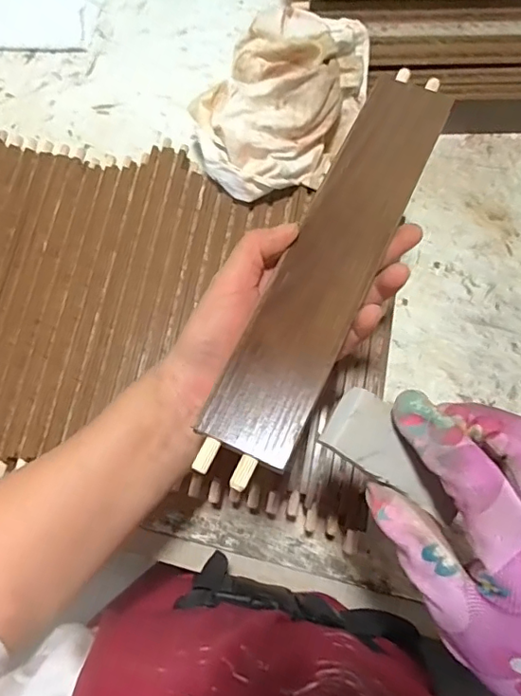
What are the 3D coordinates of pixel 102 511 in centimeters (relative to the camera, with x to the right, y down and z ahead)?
(-8.4, 8.7, 28.0)

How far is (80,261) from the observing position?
1.466ft

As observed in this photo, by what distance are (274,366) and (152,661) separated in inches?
5.62

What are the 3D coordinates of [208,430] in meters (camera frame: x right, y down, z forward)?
(-0.025, 0.040, 0.256)

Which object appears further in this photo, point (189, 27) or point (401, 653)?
point (189, 27)

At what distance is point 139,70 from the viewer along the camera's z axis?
55.5 centimetres

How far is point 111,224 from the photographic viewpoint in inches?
17.95

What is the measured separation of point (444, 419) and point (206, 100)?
365 mm

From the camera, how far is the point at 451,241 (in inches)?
19.55

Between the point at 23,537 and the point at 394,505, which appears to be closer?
the point at 394,505

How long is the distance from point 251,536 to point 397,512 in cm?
22.5

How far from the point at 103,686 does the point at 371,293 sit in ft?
0.743

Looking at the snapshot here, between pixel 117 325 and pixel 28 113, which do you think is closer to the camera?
pixel 117 325

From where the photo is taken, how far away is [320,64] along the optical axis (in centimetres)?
41.5

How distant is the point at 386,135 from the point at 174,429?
0.711 feet

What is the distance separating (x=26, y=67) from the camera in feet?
1.833

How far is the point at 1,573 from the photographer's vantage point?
10.38 inches

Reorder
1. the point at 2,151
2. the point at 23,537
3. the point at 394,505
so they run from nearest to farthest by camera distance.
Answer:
the point at 394,505 → the point at 23,537 → the point at 2,151

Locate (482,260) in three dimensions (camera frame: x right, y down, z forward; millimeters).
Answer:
(207, -81, 490)

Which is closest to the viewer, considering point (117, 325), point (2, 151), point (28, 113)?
point (117, 325)

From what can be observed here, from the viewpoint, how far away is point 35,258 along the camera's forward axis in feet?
1.466

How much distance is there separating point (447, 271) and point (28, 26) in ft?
1.679

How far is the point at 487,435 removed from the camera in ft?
0.709
